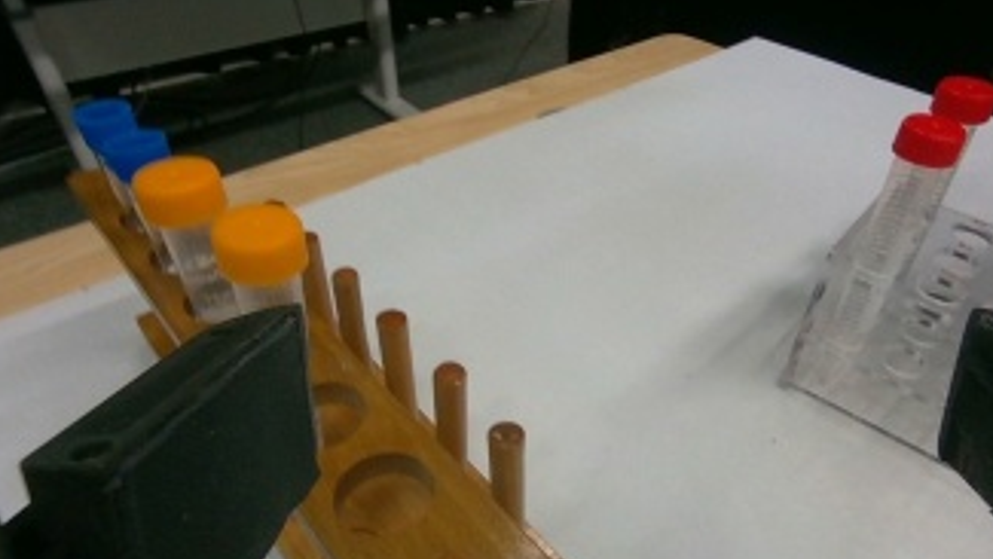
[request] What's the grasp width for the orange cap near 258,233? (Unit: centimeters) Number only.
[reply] 2.1
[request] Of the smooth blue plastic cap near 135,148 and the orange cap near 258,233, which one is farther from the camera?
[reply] smooth blue plastic cap
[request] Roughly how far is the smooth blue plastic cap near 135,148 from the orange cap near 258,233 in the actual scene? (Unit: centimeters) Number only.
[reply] 6.7
